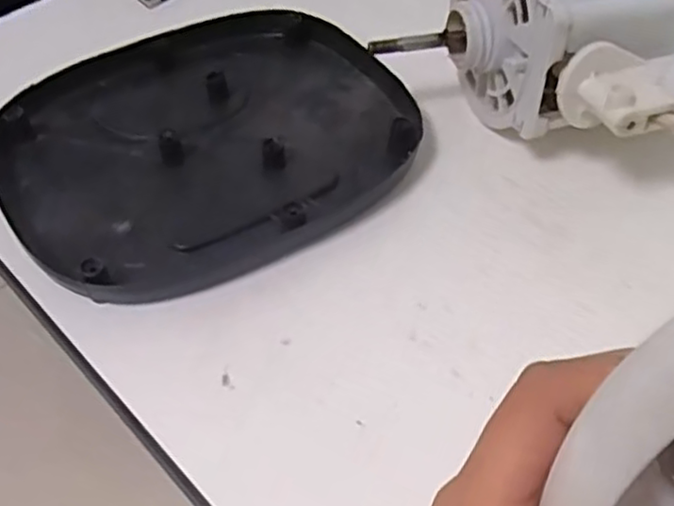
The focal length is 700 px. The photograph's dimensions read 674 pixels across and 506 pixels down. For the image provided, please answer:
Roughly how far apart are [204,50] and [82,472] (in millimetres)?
1163

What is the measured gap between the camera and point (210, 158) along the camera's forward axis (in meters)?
0.389

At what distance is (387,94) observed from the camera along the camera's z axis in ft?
1.364

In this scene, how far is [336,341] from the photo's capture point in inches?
12.73

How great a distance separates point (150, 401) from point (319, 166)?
0.157 m

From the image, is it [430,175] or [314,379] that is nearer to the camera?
[314,379]

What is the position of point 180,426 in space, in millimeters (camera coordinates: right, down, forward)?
(-65, 72, 289)

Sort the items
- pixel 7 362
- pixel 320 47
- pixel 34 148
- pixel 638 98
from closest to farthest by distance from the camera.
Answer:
pixel 638 98, pixel 34 148, pixel 320 47, pixel 7 362

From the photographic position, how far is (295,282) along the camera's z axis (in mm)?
341

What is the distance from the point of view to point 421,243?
1.186 feet

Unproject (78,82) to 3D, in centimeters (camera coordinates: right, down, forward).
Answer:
(-15.8, -10.4, 42.4)

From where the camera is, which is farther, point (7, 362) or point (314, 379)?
point (7, 362)

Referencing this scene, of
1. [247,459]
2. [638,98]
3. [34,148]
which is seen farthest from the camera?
[34,148]

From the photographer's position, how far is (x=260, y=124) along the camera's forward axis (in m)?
0.410

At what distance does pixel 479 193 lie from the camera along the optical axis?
14.97 inches

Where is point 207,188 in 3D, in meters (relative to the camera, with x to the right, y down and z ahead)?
(-0.069, -0.035, 0.372)

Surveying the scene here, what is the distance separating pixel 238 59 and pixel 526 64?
0.199 meters

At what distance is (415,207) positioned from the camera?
373 millimetres

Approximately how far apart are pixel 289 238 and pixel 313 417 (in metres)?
0.097

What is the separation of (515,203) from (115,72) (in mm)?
256

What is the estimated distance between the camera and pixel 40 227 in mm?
351

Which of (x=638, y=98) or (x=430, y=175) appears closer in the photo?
(x=638, y=98)

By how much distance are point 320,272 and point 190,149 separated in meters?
0.109
